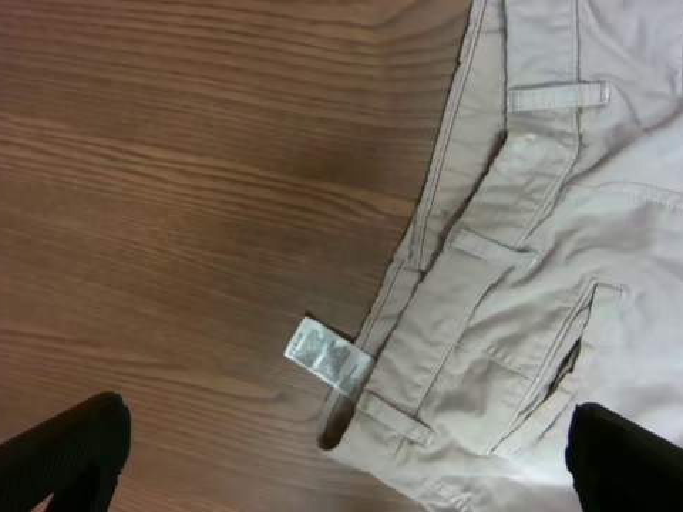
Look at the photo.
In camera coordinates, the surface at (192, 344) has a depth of 355 mm.
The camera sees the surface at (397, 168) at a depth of 295 mm.
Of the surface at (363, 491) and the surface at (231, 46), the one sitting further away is the surface at (363, 491).
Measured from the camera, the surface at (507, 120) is 276 mm away.
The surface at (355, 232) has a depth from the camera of 310 mm.
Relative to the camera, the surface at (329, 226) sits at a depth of 312 mm.
